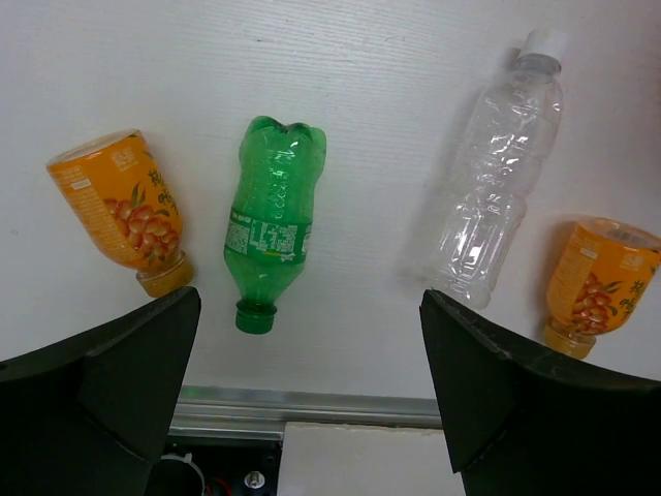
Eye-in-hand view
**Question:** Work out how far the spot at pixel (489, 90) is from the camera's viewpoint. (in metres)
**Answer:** 0.321 metres.

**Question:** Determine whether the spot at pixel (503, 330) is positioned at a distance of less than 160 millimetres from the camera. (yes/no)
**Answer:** Yes.

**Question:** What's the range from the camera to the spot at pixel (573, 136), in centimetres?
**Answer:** 33.7 centimetres.

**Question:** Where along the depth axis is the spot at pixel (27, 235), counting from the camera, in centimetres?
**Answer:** 32.0 centimetres.

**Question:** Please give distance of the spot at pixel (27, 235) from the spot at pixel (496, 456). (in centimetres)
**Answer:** 36.4 centimetres.

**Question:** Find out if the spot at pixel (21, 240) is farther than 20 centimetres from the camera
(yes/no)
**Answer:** Yes.

